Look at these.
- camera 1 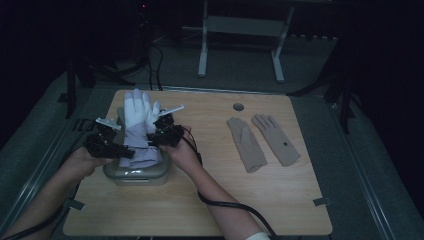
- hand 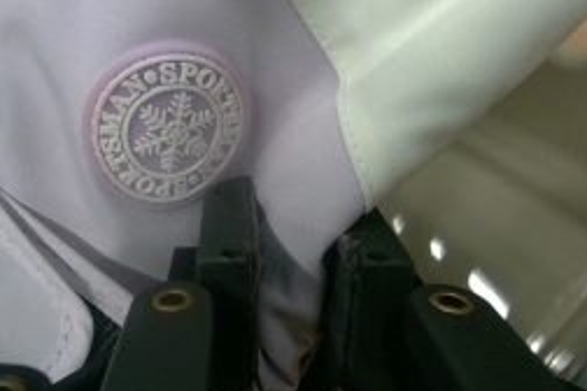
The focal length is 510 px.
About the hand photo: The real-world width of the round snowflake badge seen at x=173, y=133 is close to 2.7 centimetres.
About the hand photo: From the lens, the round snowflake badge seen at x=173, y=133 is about 8.6 centimetres away.
